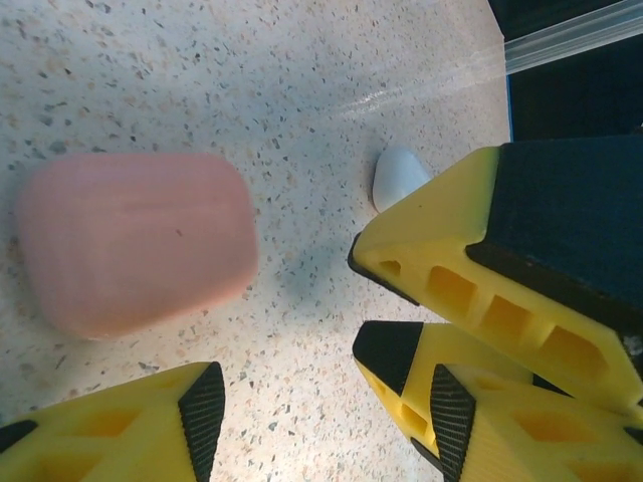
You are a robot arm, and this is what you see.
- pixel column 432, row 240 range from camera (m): 0.077
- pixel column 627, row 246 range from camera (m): 0.063
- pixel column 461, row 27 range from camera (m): 0.419
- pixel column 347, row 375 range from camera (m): 0.193
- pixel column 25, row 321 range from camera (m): 0.091
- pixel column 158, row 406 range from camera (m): 0.068
